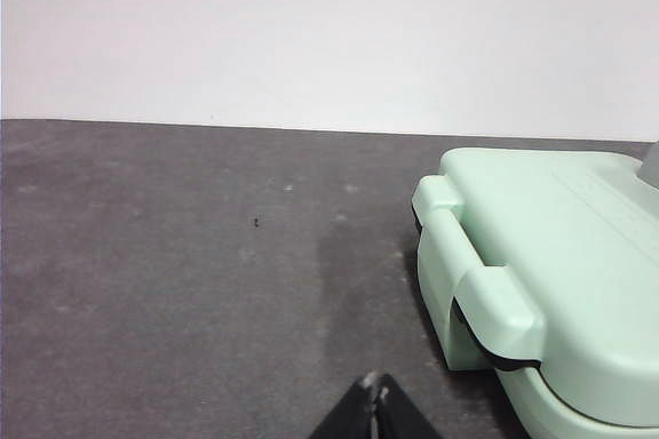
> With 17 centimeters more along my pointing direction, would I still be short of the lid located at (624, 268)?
no
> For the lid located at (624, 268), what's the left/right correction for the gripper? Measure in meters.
right by 0.120 meters
